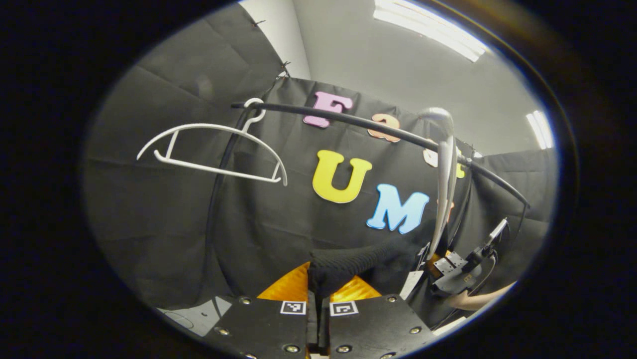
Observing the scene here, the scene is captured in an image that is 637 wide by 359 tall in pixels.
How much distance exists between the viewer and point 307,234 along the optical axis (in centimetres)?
82.4

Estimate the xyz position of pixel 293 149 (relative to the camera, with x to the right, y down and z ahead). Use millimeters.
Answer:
(-147, -216, 941)

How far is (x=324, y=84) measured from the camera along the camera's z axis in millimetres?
1093

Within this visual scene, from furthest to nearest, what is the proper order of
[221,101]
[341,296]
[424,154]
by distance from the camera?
[424,154]
[221,101]
[341,296]

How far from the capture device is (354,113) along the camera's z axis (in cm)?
103.4

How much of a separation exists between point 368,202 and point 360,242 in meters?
0.26

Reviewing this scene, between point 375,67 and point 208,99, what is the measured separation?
247.2cm

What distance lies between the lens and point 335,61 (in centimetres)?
190.3

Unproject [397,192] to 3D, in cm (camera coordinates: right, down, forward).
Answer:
(49.0, 7.7, 88.7)

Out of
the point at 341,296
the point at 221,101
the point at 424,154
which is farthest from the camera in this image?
the point at 424,154

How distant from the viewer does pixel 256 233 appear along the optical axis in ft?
2.68

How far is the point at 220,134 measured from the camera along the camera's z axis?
760 mm

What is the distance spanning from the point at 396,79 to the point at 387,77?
145mm

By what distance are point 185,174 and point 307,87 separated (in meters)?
1.11

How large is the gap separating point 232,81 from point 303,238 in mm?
1128

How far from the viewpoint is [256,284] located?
2.468 feet

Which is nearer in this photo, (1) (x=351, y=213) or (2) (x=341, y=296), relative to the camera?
(2) (x=341, y=296)

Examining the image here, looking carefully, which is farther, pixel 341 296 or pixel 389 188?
pixel 389 188

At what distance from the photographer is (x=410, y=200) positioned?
2.856 ft

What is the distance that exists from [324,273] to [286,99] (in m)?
1.24

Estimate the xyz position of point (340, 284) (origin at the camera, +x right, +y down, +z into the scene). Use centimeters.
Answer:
(1.6, 8.2, 8.9)

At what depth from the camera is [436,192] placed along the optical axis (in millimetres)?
890
